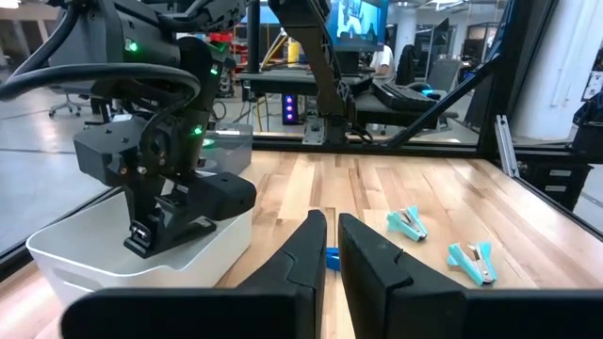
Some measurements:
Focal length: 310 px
Right now, the smooth white plastic bin at (70, 267) is 24.8 cm from the gripper tips.
For the jaws to point directly at the teal staple remover at (478, 267), the camera frame direction is down.
Looking down the gripper's axis, the fingertips are behind the teal staple remover at (478, 267) by 20.9 cm.
